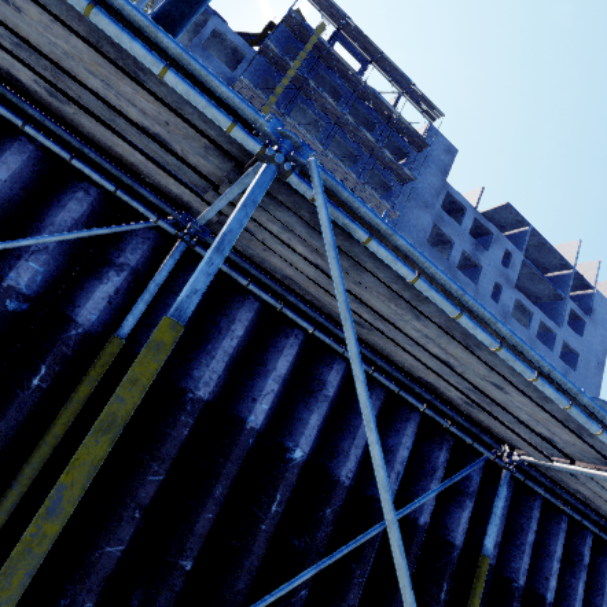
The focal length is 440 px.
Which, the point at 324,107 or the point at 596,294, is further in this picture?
the point at 596,294

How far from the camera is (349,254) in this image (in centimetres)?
273

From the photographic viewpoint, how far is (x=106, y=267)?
3.10 meters

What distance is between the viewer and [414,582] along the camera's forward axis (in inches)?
170

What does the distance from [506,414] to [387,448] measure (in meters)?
1.08

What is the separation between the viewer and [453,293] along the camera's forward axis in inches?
98.5

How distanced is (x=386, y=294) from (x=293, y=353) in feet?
3.70

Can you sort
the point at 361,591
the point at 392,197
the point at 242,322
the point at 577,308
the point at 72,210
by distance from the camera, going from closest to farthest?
the point at 72,210 < the point at 242,322 < the point at 361,591 < the point at 392,197 < the point at 577,308

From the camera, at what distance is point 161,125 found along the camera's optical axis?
243 cm

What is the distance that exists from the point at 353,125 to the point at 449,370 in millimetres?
34259

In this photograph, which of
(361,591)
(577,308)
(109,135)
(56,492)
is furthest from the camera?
(577,308)

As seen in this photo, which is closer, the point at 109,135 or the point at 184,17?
the point at 109,135

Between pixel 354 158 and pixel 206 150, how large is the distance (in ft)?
122

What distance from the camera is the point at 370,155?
36.4m

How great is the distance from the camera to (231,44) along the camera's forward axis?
32130 millimetres

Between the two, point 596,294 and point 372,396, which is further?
point 596,294

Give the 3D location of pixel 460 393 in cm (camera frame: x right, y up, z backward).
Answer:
(134, -76, -393)

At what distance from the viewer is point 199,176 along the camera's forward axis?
2712 millimetres

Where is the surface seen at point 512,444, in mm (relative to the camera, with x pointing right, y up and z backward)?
(2071, -1385, -4626)

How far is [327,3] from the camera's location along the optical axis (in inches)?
1370

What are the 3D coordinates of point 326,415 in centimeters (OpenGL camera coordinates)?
(19, -97, -394)

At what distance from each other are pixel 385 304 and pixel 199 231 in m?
1.45

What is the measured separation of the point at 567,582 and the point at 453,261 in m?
37.3
